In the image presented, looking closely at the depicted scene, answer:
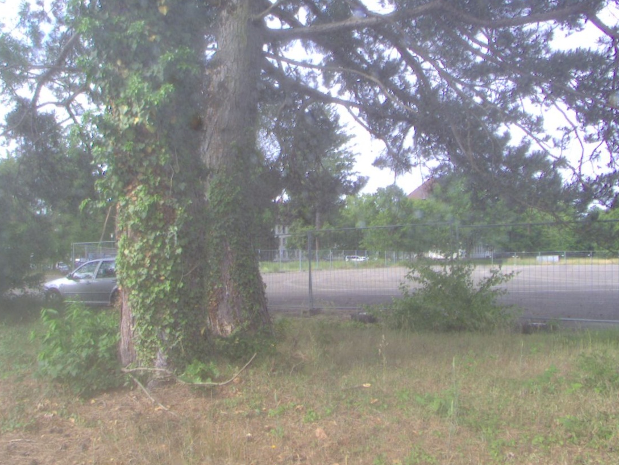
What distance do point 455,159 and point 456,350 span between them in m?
8.03

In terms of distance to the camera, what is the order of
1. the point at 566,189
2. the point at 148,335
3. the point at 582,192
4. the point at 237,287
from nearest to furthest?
1. the point at 148,335
2. the point at 237,287
3. the point at 566,189
4. the point at 582,192

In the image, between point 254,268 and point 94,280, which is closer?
point 254,268

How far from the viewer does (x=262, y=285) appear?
23.8 ft

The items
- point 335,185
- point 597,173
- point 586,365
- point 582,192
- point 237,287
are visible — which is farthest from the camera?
point 335,185

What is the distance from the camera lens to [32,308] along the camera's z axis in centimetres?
1199

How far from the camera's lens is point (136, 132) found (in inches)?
182

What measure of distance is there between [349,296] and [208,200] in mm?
14874

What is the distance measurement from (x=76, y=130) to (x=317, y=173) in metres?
9.71

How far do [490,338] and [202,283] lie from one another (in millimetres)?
5141

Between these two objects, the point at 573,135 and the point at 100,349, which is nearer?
the point at 100,349

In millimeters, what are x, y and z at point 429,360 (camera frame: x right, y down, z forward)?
(1256, 1307, 5997)

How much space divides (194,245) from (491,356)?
3.16 metres

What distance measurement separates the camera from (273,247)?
14.5 metres

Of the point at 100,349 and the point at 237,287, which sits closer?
the point at 100,349

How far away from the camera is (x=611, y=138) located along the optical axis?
8318 mm

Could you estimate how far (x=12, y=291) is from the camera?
11717 millimetres

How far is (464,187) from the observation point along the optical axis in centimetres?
1418

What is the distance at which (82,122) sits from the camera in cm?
444

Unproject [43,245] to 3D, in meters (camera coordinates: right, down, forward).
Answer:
(-5.86, 0.26, 11.81)

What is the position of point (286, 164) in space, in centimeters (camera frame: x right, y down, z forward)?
(-61, -164, 1411)

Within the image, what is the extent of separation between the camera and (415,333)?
381 inches

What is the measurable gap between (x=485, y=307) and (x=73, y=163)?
27.9 ft
